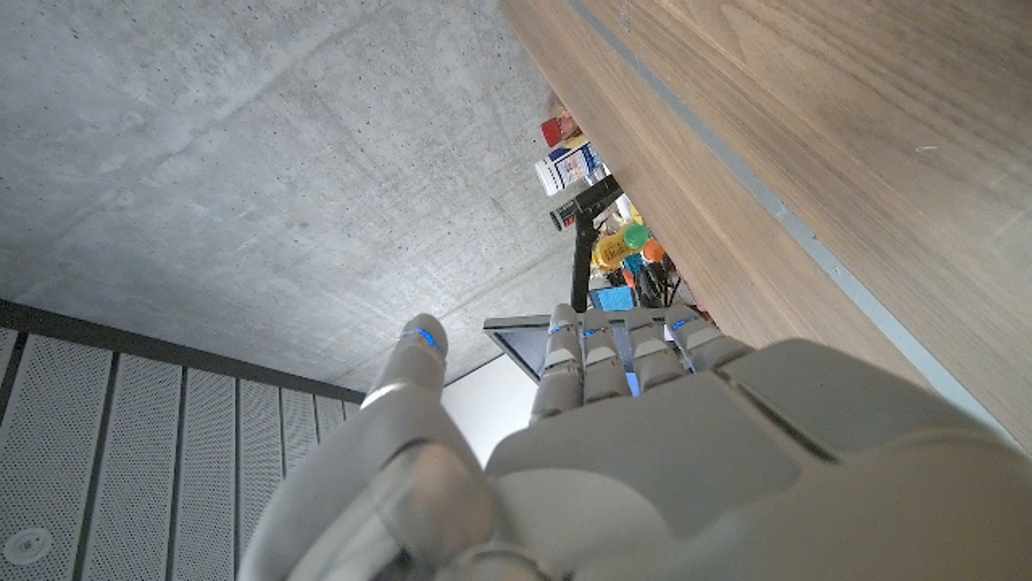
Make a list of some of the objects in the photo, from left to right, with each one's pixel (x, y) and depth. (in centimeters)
- black metal arm: [594, 200]; 74.9 cm
- yellow bottle: [610, 252]; 118.3 cm
- green round object: [636, 236]; 107.6 cm

